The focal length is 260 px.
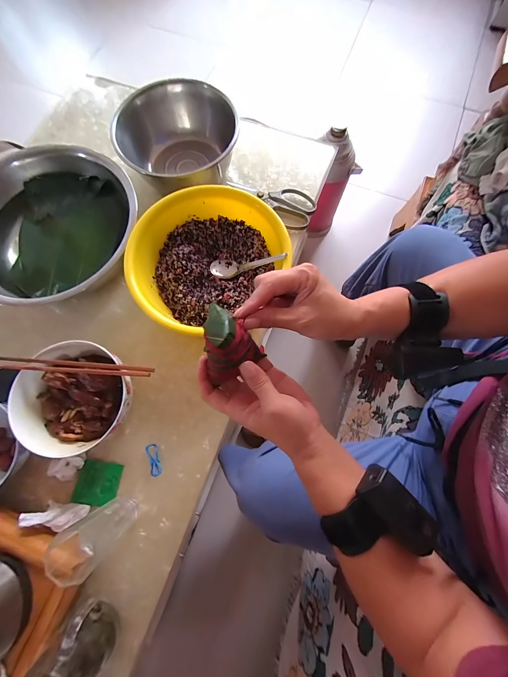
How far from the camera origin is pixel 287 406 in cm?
25.0

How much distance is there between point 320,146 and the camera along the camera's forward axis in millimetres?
643

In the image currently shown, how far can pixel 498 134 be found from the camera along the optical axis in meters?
0.592

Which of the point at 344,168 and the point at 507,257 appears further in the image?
the point at 344,168

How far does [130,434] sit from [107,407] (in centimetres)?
7.2

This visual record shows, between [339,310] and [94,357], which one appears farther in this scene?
[94,357]

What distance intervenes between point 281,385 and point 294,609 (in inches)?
28.85

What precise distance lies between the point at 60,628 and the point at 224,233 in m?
0.689

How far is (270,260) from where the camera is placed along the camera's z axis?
458mm

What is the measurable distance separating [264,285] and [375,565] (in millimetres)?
269

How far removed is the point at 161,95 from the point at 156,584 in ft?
2.939

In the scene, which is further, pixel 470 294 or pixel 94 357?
pixel 94 357

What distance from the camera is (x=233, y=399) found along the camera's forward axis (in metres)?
0.270

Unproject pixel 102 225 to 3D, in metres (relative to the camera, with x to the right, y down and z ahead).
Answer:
(-0.309, -0.232, 0.543)

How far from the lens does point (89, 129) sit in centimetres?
65.9

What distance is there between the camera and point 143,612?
0.407 m

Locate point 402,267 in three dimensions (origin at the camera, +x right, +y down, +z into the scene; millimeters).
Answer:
(313, -150, 555)

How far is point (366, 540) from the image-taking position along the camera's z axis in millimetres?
235

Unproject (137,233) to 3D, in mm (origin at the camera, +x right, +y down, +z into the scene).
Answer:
(-201, -180, 455)

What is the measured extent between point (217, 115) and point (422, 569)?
831 millimetres

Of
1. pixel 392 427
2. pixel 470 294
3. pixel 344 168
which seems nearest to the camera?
pixel 470 294

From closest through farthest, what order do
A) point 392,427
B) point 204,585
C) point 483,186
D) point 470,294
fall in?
point 470,294 < point 392,427 < point 483,186 < point 204,585

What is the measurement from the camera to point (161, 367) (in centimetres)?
50.3
